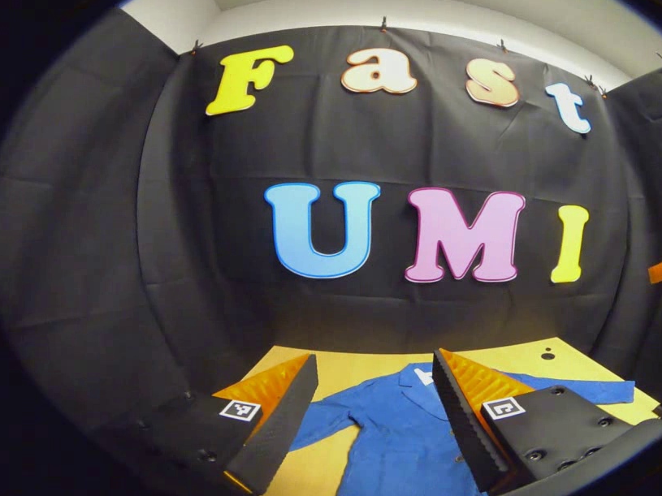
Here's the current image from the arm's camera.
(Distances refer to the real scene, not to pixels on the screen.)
distance from the spot at (470,107) to the spot at (460,342)?
85.6 cm.

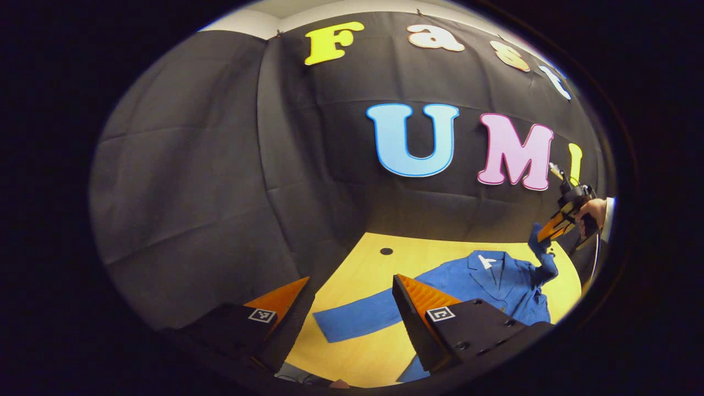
distance from the spot at (224,143) to the black cloth wall near (220,165)?
9.6 cm.

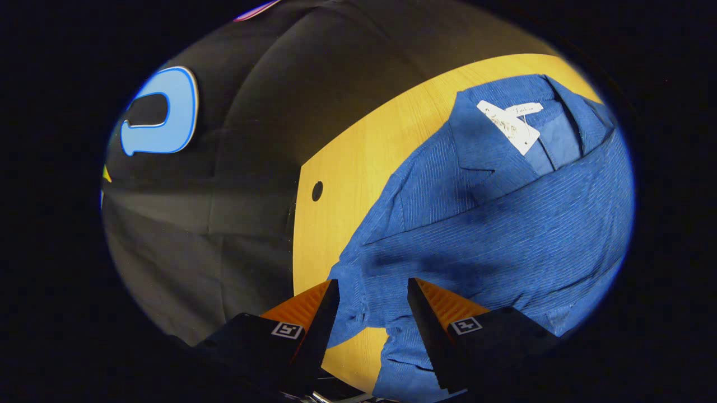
distance from the shirt near (503,224) to the spot at (234,140)?
51.1 cm.

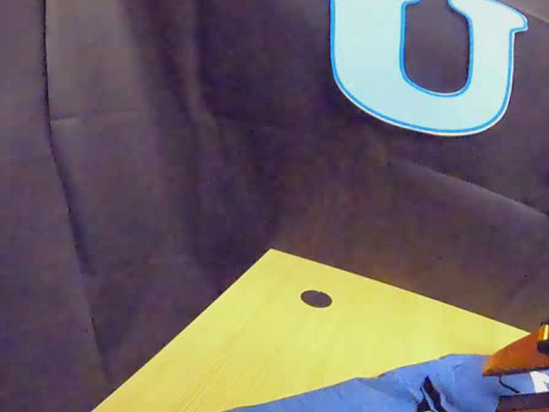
distance from the yellow table near (247,343) to the spot at (265,229)?
30.9 cm.

